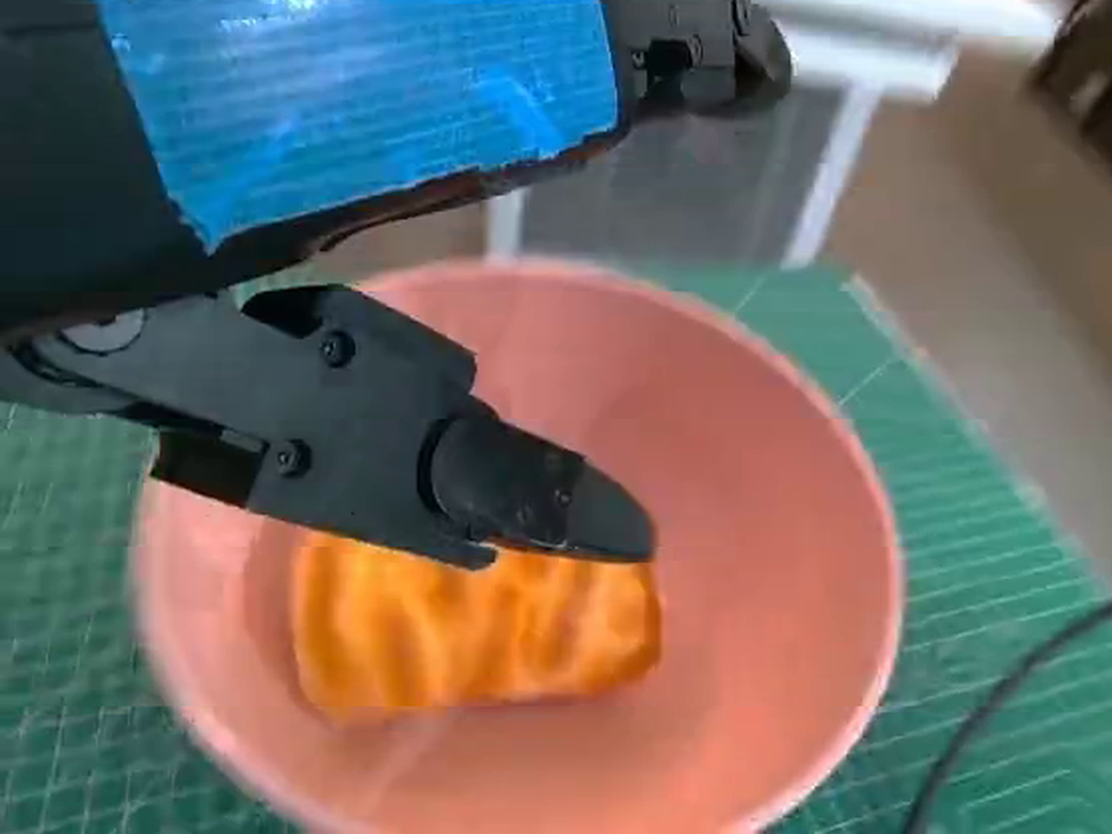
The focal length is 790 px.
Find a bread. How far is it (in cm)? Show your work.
Pixel: (474, 627)
Opposite edges: (291, 625), (659, 655)
Size in the image = √((659 - 291)² + (655 - 625)²) = 369 px
Actual size ≈ 10.1 cm
Distance = focal length · actual size / size in the image = 790 · 10.1 / 369 = 21.6 cm
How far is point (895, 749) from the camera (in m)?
0.273
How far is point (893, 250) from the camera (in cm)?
210.7
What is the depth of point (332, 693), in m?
0.190
